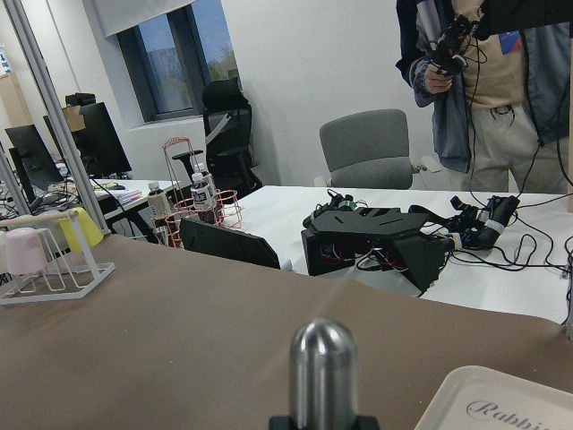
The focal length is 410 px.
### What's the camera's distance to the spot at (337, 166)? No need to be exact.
approx. 214 cm

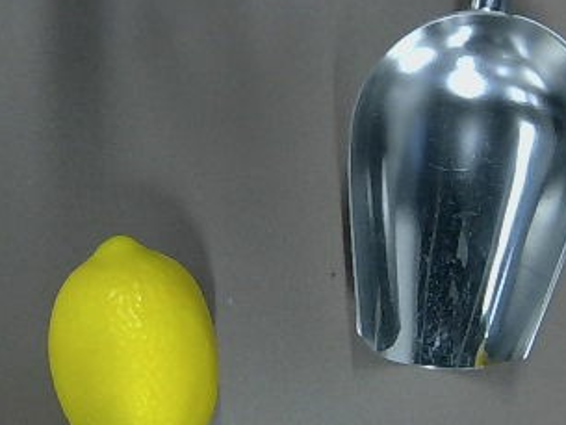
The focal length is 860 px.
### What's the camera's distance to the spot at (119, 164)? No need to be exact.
approx. 37 cm

